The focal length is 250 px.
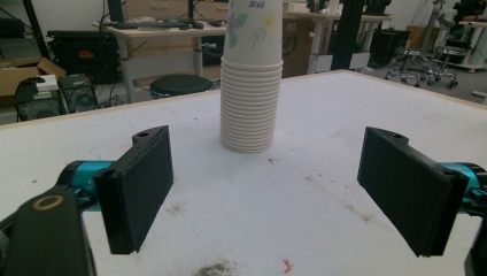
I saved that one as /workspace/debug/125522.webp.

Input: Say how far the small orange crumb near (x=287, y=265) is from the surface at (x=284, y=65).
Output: ~2714 millimeters.
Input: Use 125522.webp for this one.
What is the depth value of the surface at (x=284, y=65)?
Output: ~2719 millimeters.
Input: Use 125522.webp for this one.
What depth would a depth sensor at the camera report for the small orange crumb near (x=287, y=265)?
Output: ~182 millimeters.
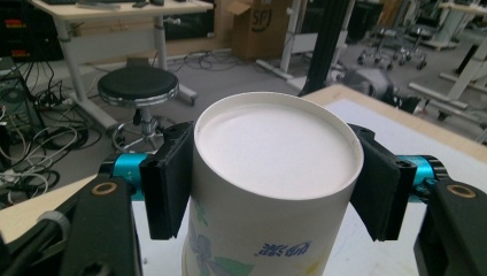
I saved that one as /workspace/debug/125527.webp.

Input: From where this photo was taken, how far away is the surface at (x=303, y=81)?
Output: ~2244 millimeters.
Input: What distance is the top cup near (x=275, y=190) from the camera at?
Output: ~65 millimeters.
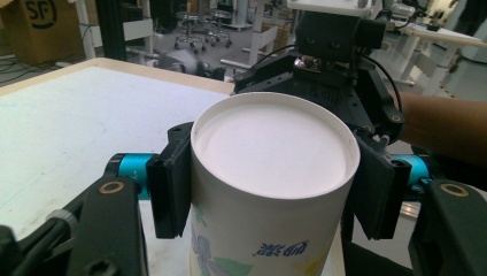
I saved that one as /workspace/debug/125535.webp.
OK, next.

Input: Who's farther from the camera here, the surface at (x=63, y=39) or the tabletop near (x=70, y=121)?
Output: The surface at (x=63, y=39).
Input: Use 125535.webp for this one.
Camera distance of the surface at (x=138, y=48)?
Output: ~2657 millimeters.
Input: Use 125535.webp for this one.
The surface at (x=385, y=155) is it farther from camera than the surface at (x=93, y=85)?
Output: No.
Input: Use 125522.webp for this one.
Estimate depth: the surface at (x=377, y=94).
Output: ~549 millimeters.
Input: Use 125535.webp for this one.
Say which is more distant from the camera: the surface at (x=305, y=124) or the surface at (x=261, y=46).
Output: The surface at (x=261, y=46).
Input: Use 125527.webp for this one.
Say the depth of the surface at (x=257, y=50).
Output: ~2537 millimeters.
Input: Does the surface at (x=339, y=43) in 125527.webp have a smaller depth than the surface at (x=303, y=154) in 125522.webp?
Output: No.
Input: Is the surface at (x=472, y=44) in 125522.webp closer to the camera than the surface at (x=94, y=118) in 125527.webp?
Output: No.
